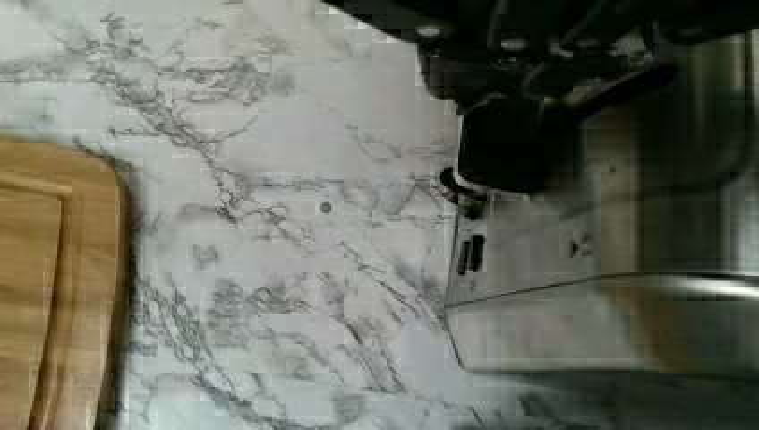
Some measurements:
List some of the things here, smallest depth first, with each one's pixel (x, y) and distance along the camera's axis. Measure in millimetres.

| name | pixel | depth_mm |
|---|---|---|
| silver metal toaster | [639, 253] | 140 |
| wooden cutting board | [65, 221] | 250 |

